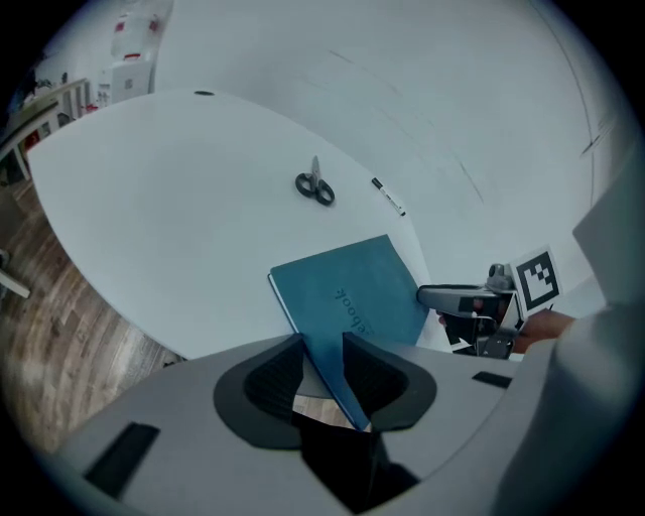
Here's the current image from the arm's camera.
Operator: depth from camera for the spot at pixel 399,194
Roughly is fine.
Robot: about 70 cm
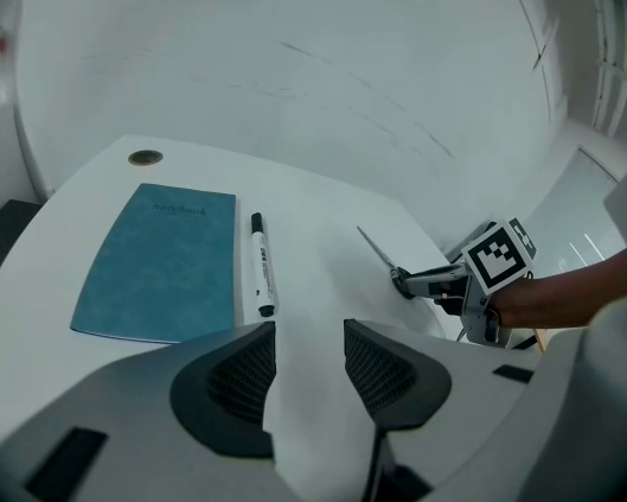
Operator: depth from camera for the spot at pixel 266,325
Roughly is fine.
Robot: about 9 cm
